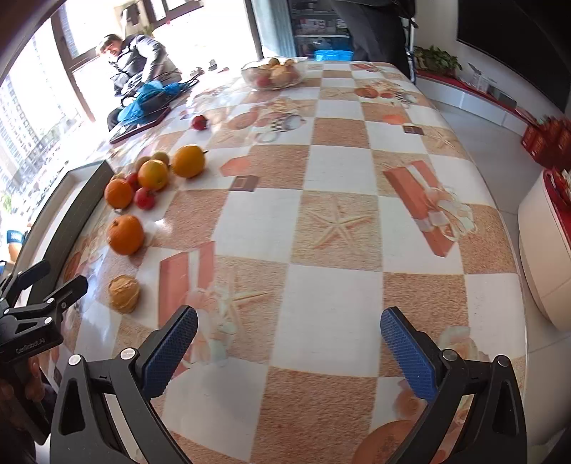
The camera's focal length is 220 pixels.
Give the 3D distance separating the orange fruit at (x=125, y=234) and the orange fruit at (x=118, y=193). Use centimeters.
7.3 cm.
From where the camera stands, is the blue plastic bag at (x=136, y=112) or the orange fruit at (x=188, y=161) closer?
The orange fruit.
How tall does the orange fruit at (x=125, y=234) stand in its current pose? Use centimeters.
3.0 cm.
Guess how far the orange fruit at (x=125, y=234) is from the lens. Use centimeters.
14.8 cm.
